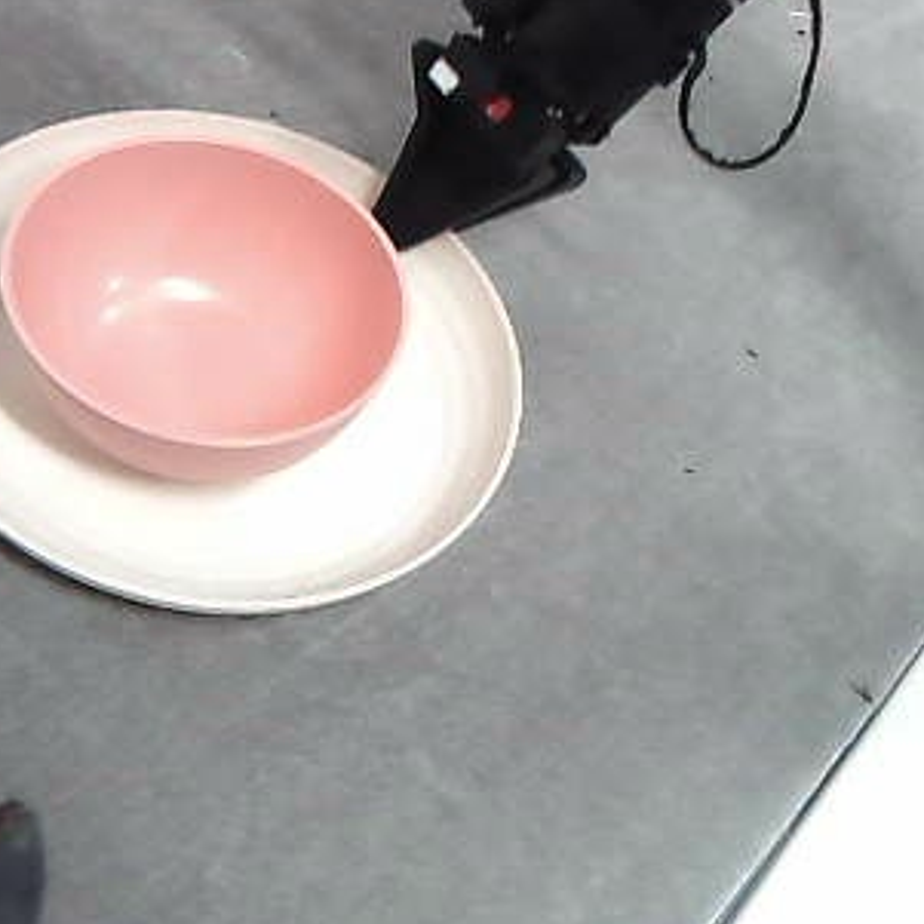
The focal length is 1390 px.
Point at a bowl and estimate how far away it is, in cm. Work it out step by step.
Pixel: (207, 311)
Edge pixels: (119, 144), (296, 457)
Size in pixels = sqrt((296 - 119)^2 + (457 - 144)^2) = 360 px
Real size ≈ 11.7 cm
Distance = focal length * real size / size in pixels = 1390 * 11.7 / 360 = 45.2 cm
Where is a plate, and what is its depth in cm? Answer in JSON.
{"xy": [330, 514], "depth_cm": 45.5}
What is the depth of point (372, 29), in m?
0.629
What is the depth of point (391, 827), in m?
0.407
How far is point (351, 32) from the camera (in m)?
0.622
